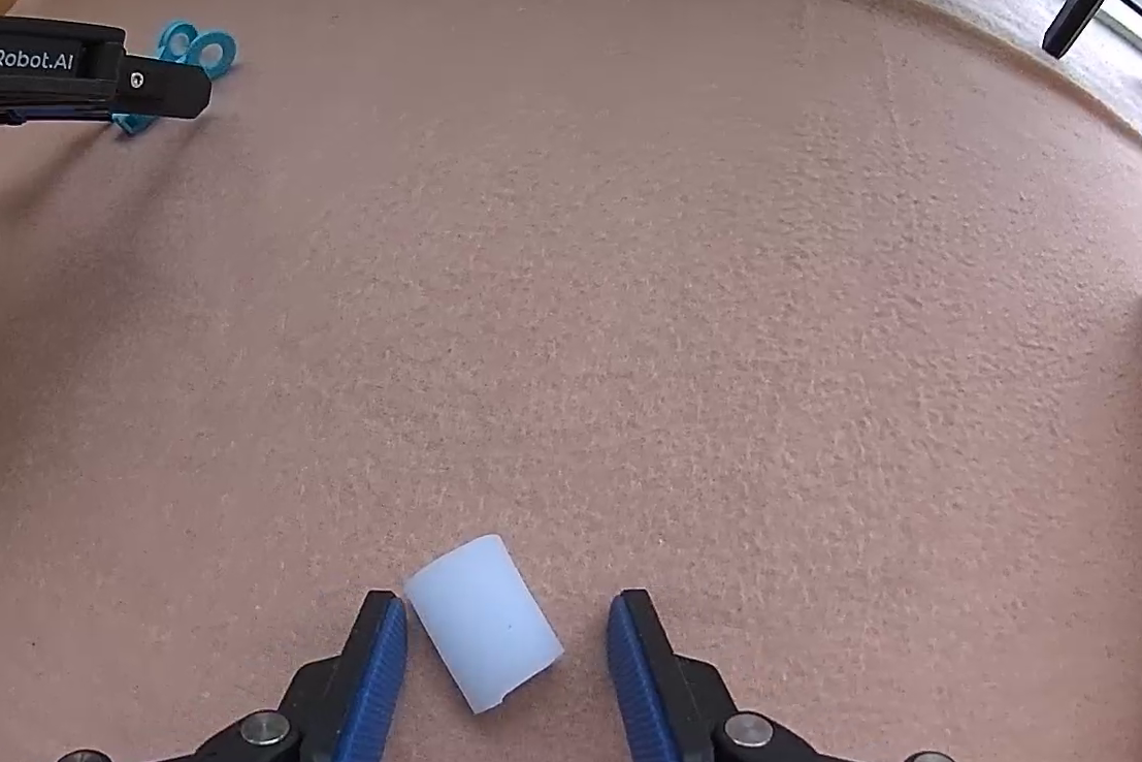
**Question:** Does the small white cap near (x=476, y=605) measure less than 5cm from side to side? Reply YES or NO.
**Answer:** YES.

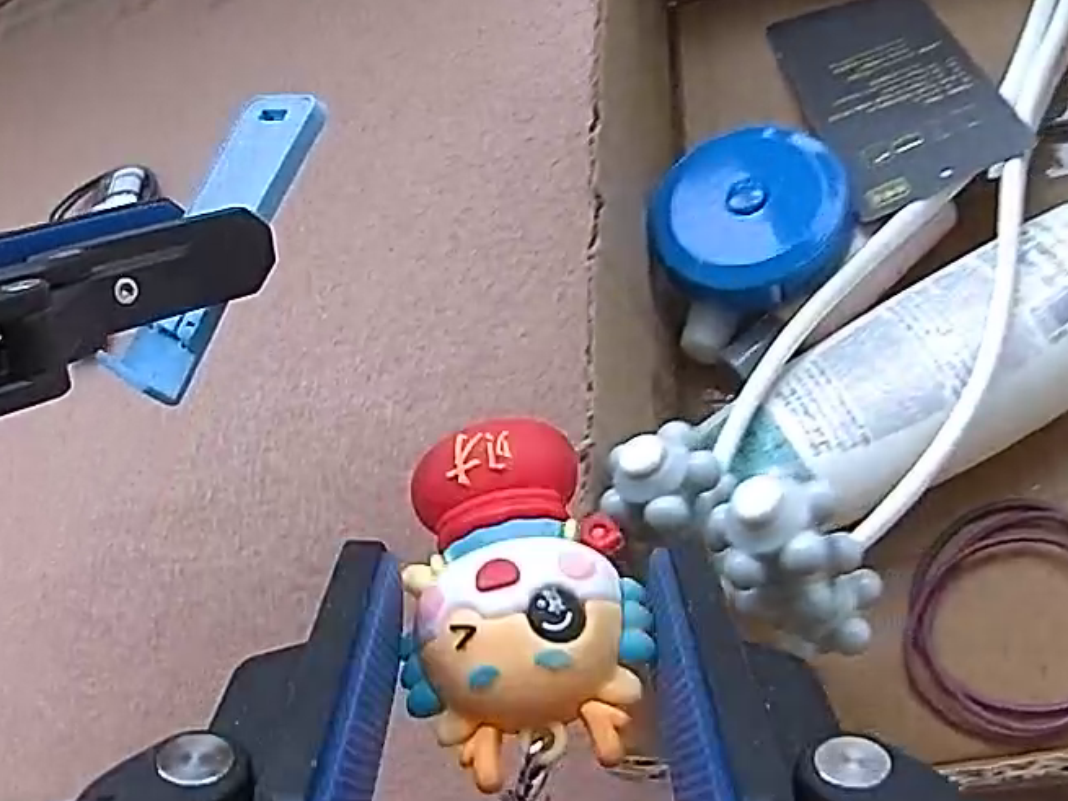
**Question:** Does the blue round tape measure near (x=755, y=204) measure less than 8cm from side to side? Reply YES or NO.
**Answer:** YES.

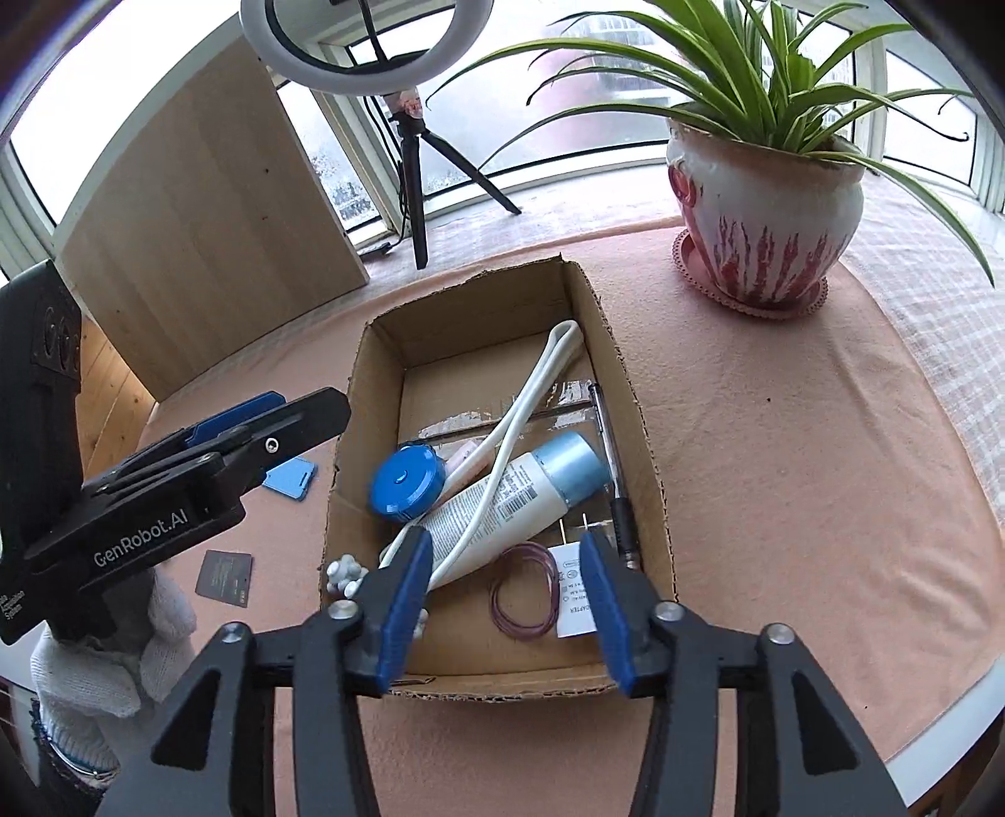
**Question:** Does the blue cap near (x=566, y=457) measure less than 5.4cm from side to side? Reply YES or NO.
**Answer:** YES.

